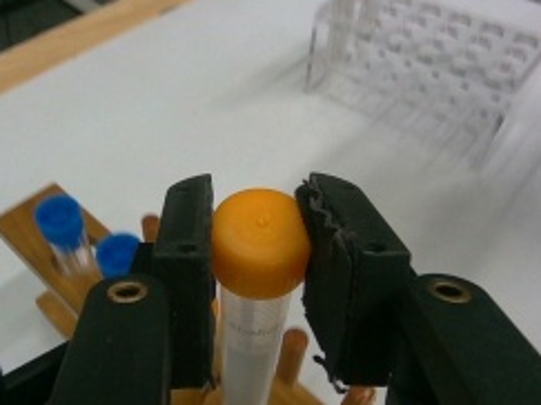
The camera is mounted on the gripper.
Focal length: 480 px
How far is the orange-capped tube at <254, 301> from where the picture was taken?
9.0 cm

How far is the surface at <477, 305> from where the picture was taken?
7.2 cm

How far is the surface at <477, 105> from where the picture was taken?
34.7 cm

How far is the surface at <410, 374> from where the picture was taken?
7.4 cm

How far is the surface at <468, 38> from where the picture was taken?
36.7 cm

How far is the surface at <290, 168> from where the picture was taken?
36.3 cm

